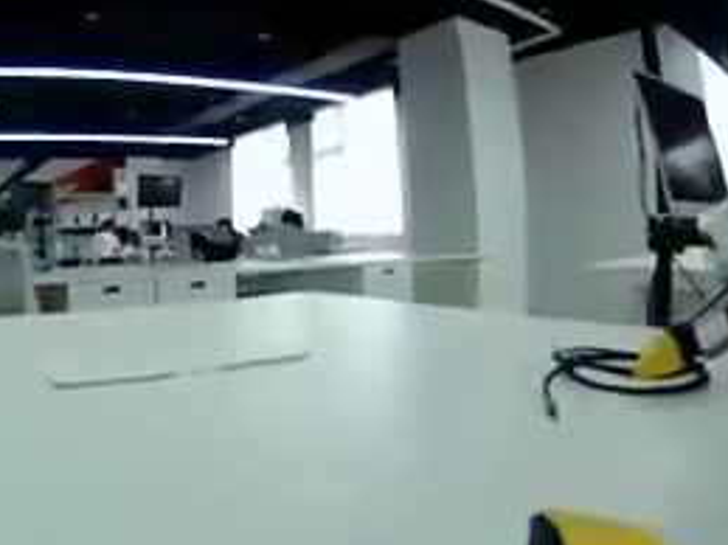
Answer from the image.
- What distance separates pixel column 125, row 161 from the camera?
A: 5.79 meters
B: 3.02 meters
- A
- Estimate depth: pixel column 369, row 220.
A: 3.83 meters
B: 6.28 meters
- B
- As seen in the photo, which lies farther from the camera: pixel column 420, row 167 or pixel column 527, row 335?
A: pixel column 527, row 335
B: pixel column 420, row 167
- B
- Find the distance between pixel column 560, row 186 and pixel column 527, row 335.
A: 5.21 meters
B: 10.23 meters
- A
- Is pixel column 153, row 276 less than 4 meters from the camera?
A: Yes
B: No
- A
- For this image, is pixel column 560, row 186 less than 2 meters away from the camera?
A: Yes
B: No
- B
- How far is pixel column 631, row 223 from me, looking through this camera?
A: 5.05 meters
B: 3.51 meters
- A
